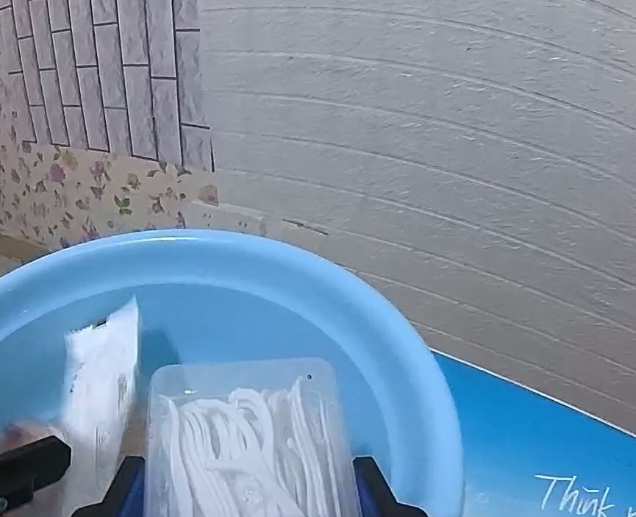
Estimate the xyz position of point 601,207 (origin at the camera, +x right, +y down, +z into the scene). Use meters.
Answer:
(0.430, -0.097, 0.583)

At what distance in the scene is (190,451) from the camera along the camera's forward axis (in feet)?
0.345

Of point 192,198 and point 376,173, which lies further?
point 192,198

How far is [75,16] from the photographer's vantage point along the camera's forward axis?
2.551 feet

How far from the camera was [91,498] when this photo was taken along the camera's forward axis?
0.484 ft

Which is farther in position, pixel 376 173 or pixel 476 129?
pixel 376 173

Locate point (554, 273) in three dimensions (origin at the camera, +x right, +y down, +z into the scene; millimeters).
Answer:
(390, 7, 672)

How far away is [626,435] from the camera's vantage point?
10.37 inches

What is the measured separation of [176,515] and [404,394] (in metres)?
0.105

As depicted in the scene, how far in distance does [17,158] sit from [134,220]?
501 millimetres

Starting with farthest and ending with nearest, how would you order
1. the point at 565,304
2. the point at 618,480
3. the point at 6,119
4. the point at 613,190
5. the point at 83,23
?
the point at 6,119
the point at 83,23
the point at 565,304
the point at 613,190
the point at 618,480

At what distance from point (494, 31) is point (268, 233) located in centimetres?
56.6

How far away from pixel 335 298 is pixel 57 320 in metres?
0.160

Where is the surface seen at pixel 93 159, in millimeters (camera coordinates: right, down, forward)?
(-535, -265, 991)

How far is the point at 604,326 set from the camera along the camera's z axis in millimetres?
663

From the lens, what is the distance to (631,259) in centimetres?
59.2

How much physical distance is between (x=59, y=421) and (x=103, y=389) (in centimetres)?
2.7

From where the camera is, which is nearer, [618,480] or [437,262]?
[618,480]

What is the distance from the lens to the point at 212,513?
0.301 ft

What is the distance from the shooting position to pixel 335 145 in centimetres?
73.8

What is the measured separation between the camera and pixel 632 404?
0.687 metres

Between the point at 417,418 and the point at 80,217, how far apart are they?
3.960ft

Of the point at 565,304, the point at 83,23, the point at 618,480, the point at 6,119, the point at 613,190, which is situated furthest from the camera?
the point at 6,119
